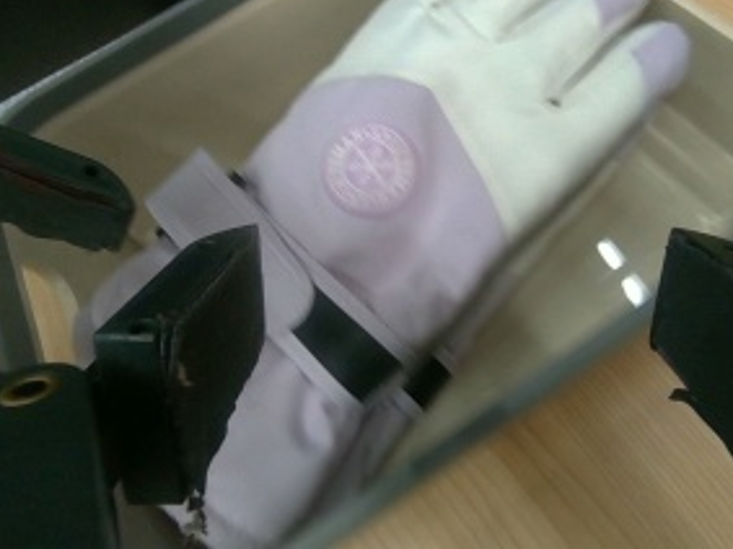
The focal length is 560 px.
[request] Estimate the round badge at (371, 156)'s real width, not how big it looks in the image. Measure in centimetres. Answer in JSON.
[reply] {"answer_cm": 2.8}
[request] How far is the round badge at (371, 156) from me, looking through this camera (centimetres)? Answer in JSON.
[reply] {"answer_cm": 17.4}
